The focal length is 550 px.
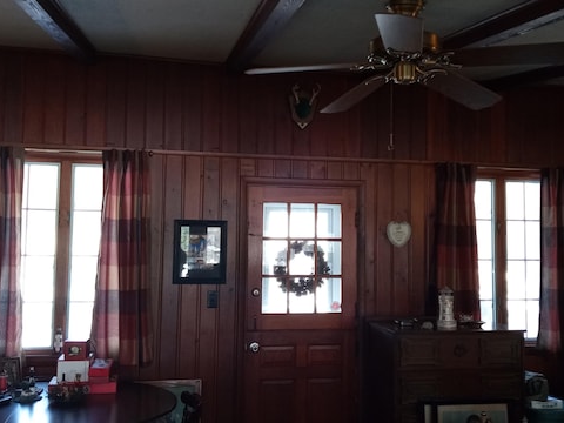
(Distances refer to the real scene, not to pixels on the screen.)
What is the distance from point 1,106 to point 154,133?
3.19 feet

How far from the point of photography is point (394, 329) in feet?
11.5

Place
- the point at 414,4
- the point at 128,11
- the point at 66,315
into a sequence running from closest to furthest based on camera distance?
the point at 414,4 → the point at 128,11 → the point at 66,315

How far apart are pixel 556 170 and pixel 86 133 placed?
3.47m

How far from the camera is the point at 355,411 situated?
3925 millimetres

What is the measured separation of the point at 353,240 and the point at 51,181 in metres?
2.14

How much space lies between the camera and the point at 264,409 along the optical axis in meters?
3.83

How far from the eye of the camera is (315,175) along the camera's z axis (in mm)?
3976

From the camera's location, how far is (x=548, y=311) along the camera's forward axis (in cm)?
411

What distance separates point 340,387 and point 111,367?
160 cm

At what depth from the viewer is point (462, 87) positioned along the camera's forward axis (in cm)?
247

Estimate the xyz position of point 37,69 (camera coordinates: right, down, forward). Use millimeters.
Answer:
(-1612, -932, 3664)

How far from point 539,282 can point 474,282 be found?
652 millimetres

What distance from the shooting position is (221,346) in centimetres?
379

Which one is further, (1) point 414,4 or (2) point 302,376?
(2) point 302,376

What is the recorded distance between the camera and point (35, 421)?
2.65m

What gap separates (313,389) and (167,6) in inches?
105

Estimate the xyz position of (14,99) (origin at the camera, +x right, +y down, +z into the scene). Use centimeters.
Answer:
(-174, -73, 363)

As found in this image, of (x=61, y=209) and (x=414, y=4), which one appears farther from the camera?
(x=61, y=209)

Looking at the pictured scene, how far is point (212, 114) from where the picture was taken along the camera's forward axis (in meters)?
3.85

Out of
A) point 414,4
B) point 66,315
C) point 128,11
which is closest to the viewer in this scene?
point 414,4

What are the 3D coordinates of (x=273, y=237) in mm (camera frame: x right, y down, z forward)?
(-62, 188, 3922)
